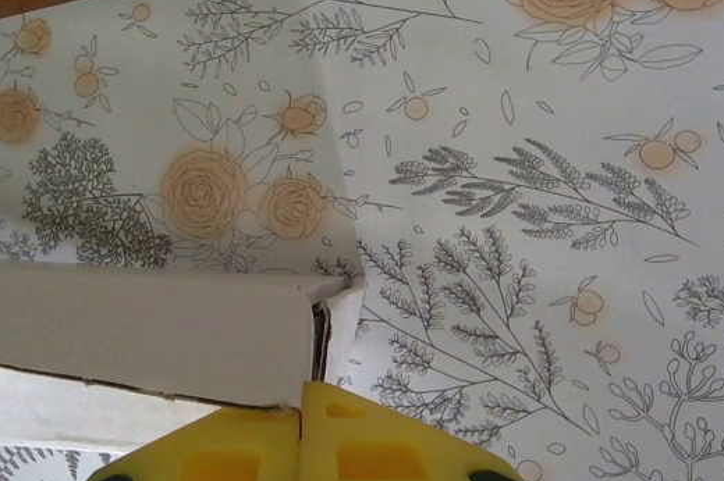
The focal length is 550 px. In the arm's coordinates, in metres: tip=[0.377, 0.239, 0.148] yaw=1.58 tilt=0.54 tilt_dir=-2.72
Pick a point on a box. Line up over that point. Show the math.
Box: pixel (222, 342)
Spot straight below the gripper: (372, 310)
Error right in the picture ≈ -0.010 m
Error up in the picture ≈ 0.013 m (measured in the arm's xy plane; from this camera angle, the point appears below the landing spot)
Picture right, in the arm's axes = (cos(yaw), sin(yaw)) = (cos(1.58), sin(1.58)) = (-0.009, 1.000)
Picture up, in the arm's axes = (-sin(yaw), cos(yaw)) = (-1.000, -0.009)
Move = error right × picture right + error up × picture up = -0.010 × (-0.009, 1.000) + 0.013 × (-1.000, -0.009) = (-0.013, -0.010) m
New position = tip + move = (0.377, 0.239) + (-0.013, -0.010) = (0.364, 0.229) m
Length of the move = √((-0.013)² + (-0.010)²) = 0.016 m
Lined up already (within 0.02 m)? 0.016 < 0.02, so yes
